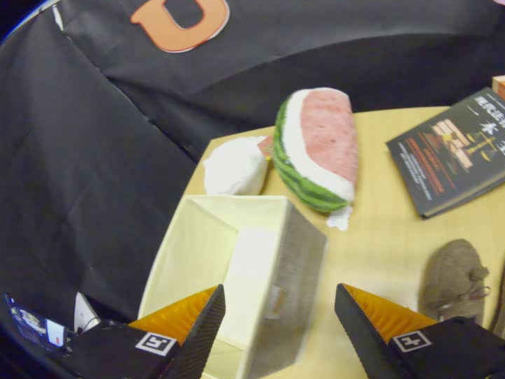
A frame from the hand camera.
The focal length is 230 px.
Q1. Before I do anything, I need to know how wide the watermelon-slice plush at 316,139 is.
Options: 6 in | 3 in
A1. 6 in

